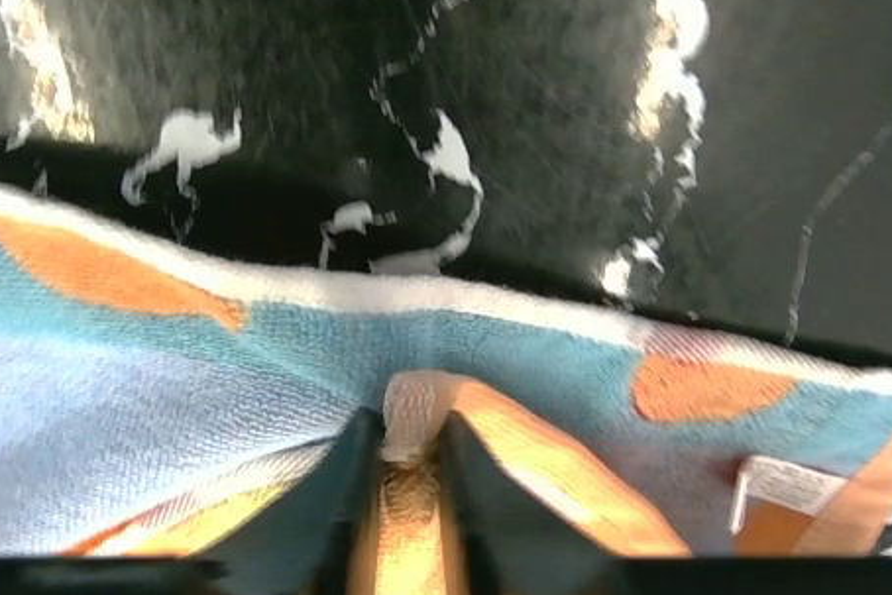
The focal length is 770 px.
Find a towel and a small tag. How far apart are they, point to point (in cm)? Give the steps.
Towel: at (18, 374), depth ≈ 14.6 cm
Small tag: at (798, 487), depth ≈ 20.5 cm
Difference in the image plane ≈ 18.2 cm
Depth difference = 20.5 − 14.6 = 5.9 cm
Distance = √(difference in the image plane² + depth difference²) = √(18.2² + 5.9²) = 19.1 cm
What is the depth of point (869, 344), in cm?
17.8
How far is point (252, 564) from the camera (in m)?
0.078
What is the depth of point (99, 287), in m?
0.132
